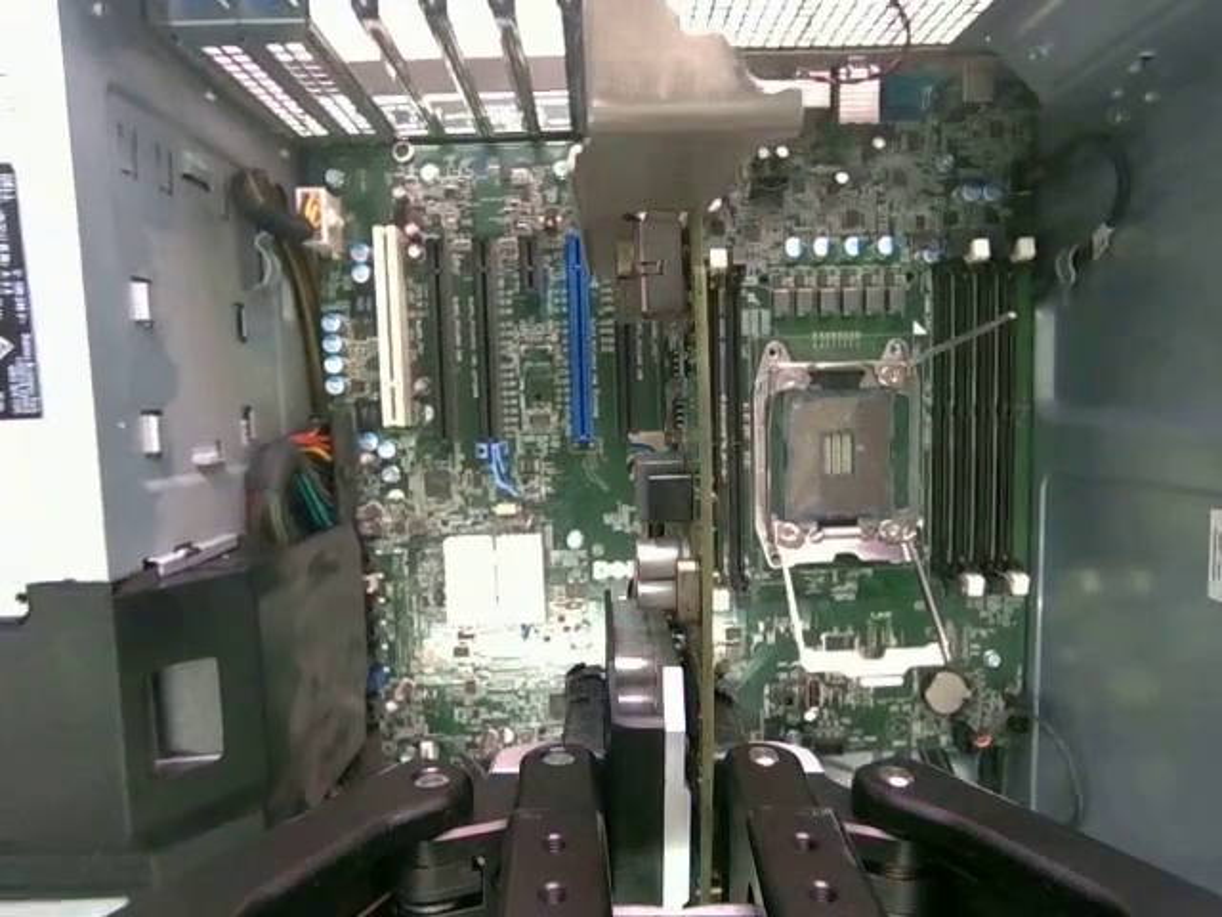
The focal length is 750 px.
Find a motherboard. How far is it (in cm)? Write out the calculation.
Position in the image: (506, 392)
Edge pixels: (361, 433), (1030, 405)
Apparent span = √((1030 - 361)² + (433 - 405)²) = 670 px
Actual span ≈ 30.5 cm
Distance = focal length × actual span / apparent span = 750 × 30.5 / 670 = 34.1 cm
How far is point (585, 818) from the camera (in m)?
0.089
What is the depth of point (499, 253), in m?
0.333
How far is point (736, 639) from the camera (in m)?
0.350
